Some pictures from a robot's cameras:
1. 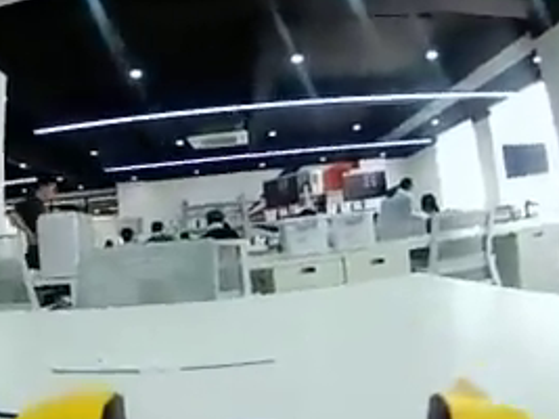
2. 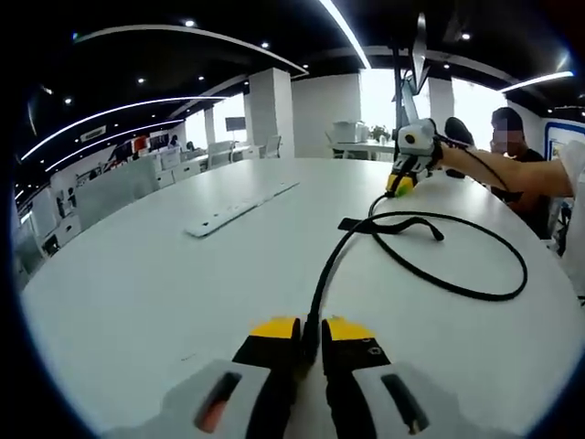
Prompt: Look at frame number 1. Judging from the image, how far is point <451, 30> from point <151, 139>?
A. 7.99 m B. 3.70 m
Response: B.

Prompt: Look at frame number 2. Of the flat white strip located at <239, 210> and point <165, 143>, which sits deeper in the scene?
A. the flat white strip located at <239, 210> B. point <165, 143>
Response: B.

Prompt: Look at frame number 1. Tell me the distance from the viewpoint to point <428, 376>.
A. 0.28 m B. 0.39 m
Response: B.

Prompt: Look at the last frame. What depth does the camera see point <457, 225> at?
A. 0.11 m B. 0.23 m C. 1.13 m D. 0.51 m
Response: B.

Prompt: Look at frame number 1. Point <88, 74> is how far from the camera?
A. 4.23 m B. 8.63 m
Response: A.

